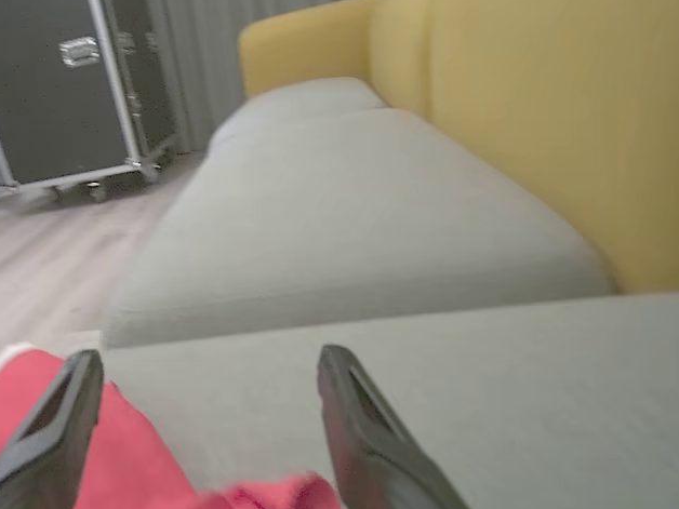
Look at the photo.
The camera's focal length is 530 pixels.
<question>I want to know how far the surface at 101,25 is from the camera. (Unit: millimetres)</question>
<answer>2268 mm.</answer>
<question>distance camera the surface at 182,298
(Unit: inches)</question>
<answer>22.7 in.</answer>
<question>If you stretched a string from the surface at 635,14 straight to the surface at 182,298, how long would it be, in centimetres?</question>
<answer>51.6 cm.</answer>
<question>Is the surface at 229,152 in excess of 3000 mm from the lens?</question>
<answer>No.</answer>
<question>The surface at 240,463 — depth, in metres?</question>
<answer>0.263 m.</answer>
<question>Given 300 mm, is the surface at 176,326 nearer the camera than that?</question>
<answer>No.</answer>
